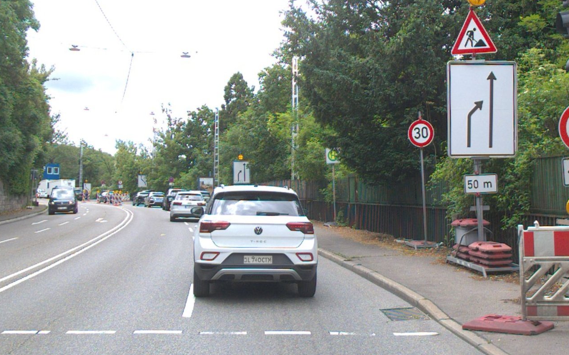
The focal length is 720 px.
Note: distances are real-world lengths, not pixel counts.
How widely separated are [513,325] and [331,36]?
48.6ft

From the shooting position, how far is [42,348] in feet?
22.9

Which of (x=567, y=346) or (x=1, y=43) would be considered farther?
(x=1, y=43)

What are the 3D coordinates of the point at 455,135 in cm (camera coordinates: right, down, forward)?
(299, -71, 1255)

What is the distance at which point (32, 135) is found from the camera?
151 feet

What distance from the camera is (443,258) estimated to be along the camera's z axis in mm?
14391

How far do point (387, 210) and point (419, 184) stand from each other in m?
3.17

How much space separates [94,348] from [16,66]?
3593 centimetres

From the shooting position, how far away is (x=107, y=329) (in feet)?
25.7

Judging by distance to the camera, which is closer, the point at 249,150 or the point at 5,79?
the point at 5,79

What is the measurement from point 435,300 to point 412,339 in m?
2.01

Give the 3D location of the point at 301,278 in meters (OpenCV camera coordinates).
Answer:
(0.23, 1.26, 9.46)

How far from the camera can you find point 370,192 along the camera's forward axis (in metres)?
24.1

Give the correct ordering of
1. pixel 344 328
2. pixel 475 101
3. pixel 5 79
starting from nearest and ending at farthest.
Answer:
pixel 344 328 < pixel 475 101 < pixel 5 79

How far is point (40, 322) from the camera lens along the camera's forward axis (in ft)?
27.3

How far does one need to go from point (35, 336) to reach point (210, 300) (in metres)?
2.93

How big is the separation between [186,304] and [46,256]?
8034 mm

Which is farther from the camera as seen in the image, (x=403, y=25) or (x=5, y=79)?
(x=5, y=79)

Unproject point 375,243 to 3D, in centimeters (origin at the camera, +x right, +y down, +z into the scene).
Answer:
(238, 165, 1887)

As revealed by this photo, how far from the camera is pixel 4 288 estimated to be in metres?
11.1

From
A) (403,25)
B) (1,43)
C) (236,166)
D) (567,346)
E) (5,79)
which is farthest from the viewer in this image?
(236,166)

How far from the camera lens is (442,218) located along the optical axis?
16.8 metres

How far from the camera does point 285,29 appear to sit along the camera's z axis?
19.3 m
